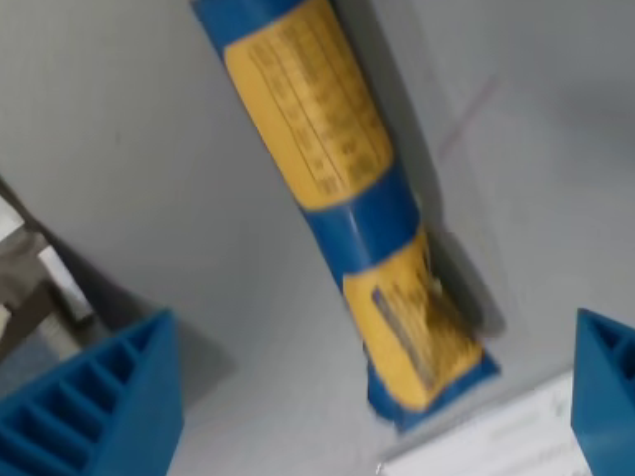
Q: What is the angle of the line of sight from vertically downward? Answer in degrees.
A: 19 deg.
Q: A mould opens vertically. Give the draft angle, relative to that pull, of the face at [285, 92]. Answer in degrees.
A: 66 deg.
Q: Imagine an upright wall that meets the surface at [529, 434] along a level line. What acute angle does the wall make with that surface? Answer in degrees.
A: 89 deg.
